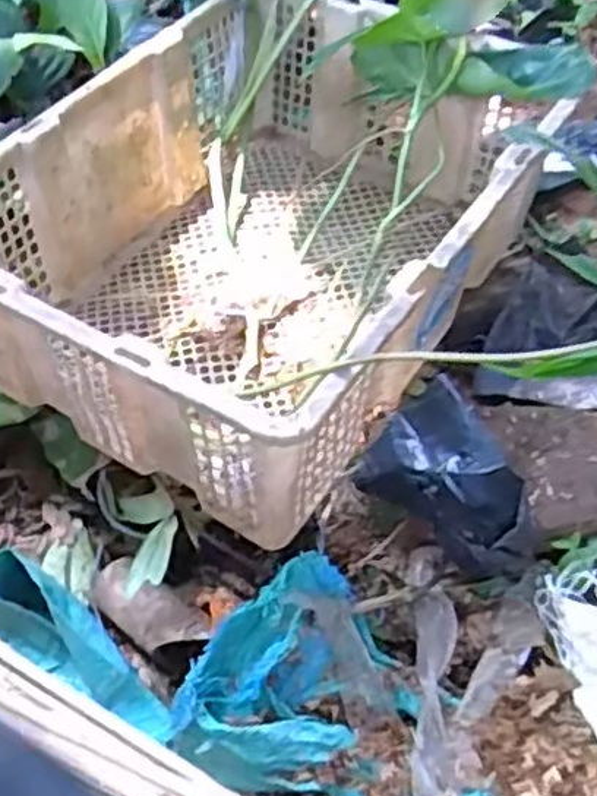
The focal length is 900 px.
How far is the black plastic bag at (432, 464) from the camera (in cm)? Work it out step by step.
Edge pixels: (378, 436), (532, 559)
Physical size ≈ 13.1 cm
Size in the image = √((532 - 378)² + (559 - 436)²) = 197 px
Distance from the camera = focal length · physical size / size in the image = 900 · 13.1 / 197 = 59.8 cm
